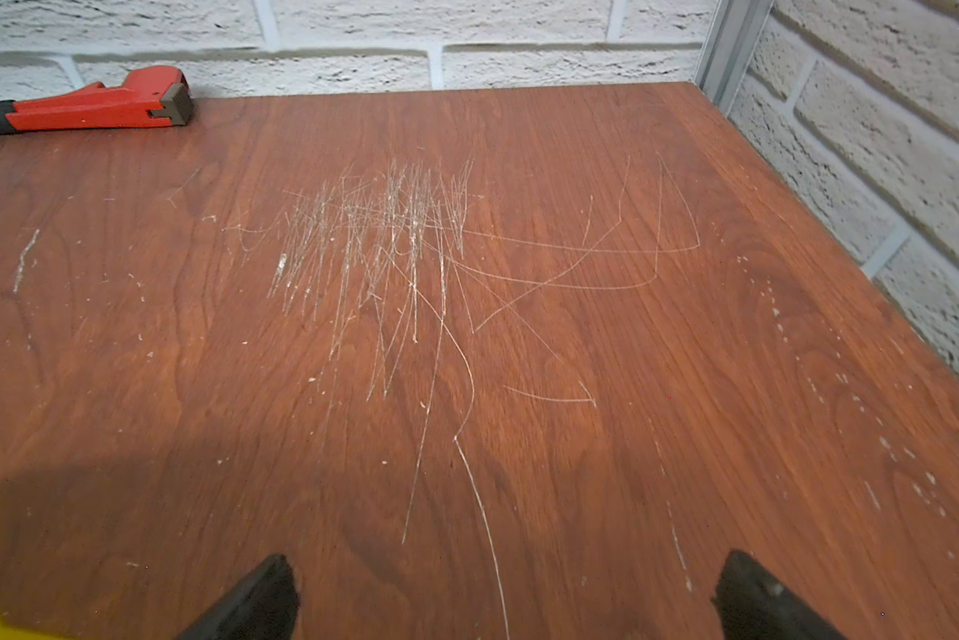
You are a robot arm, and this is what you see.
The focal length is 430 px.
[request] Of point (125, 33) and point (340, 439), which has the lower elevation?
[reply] Point (340, 439).
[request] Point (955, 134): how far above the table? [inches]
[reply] Approximately 2.2 inches.
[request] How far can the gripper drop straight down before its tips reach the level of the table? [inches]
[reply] Approximately 2.8 inches.
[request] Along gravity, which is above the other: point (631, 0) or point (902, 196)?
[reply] Point (631, 0).
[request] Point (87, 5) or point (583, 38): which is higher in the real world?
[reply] Point (87, 5).
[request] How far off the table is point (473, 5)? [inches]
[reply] Approximately 1.9 inches.
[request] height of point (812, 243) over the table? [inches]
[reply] Approximately 0.0 inches.
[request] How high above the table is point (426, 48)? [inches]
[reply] Approximately 0.6 inches.
